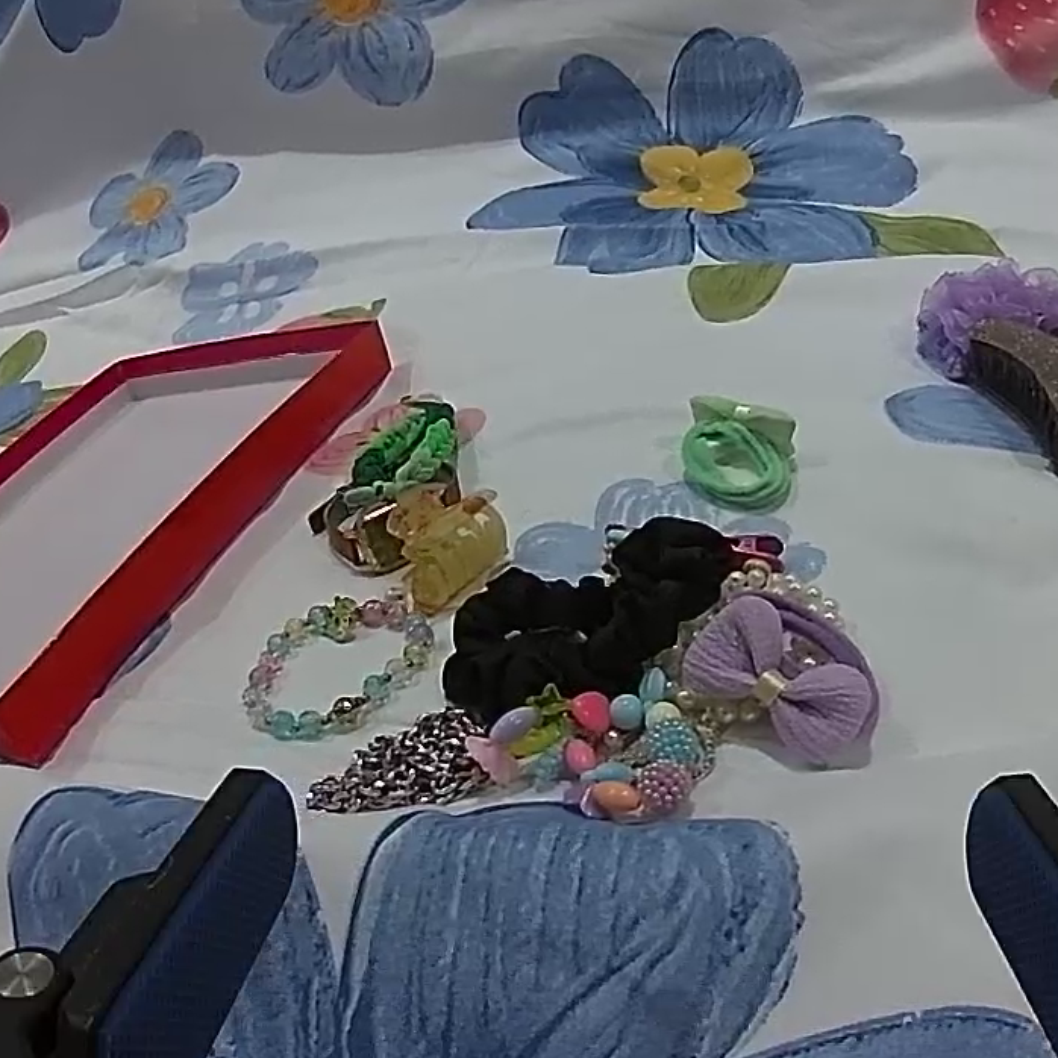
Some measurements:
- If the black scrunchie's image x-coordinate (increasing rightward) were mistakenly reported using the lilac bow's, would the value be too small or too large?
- Too large
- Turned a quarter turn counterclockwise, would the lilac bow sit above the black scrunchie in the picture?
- Yes
